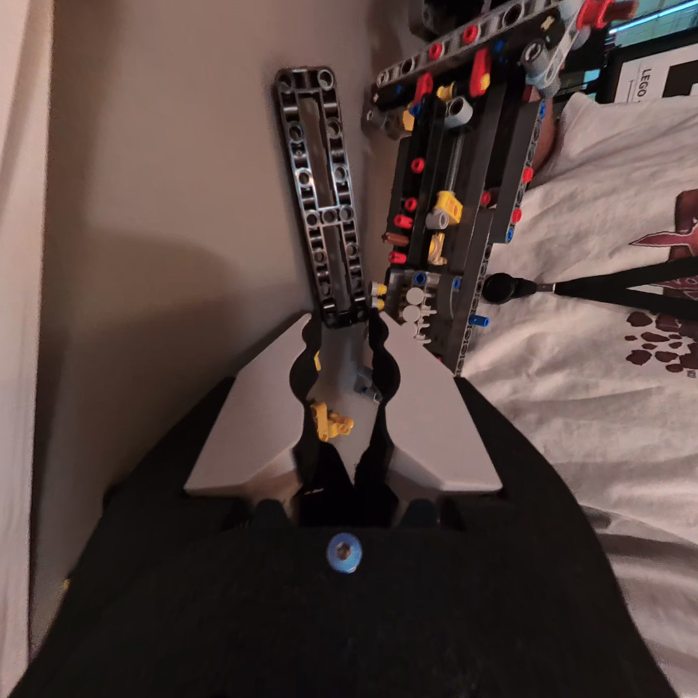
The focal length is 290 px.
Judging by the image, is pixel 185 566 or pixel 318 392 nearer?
pixel 185 566

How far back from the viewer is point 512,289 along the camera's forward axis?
293 mm

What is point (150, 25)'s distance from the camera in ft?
0.263

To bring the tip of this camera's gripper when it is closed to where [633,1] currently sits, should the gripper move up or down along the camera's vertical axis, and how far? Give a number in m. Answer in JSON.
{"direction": "up", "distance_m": 0.096}

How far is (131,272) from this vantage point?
8.4cm

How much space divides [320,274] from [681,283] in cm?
31.0

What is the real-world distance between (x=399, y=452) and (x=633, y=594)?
12.86 inches

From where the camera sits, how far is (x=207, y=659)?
3.9 centimetres

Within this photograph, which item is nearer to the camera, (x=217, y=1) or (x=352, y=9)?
(x=217, y=1)

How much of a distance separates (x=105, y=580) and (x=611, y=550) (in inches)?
14.36

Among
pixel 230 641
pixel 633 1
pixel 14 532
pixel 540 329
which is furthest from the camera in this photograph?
pixel 540 329

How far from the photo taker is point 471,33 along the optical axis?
0.391ft

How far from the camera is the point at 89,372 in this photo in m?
0.078

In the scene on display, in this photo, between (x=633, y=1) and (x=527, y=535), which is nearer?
(x=527, y=535)

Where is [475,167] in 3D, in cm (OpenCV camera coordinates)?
(5.8, -8.3, 13.5)

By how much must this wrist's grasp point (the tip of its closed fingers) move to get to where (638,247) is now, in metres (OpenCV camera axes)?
(0.263, -0.078, 0.114)

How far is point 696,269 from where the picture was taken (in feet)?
0.790

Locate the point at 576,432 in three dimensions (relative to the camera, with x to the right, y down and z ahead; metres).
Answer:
(0.210, 0.077, 0.270)

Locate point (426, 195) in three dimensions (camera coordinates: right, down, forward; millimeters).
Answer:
(37, -73, 139)

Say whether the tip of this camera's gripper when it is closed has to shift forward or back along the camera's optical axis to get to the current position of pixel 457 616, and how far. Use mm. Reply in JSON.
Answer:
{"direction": "back", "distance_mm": 110}

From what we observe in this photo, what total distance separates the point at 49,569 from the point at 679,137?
1.709ft

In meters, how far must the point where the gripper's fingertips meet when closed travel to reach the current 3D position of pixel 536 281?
0.261

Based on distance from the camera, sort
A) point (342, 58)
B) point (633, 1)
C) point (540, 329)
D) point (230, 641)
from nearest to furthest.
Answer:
point (230, 641) → point (633, 1) → point (342, 58) → point (540, 329)

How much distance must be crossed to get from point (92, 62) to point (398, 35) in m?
0.201

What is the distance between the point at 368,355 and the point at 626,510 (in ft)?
0.813

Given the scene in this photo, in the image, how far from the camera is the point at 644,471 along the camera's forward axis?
234 mm

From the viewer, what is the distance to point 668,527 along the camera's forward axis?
8.89 inches
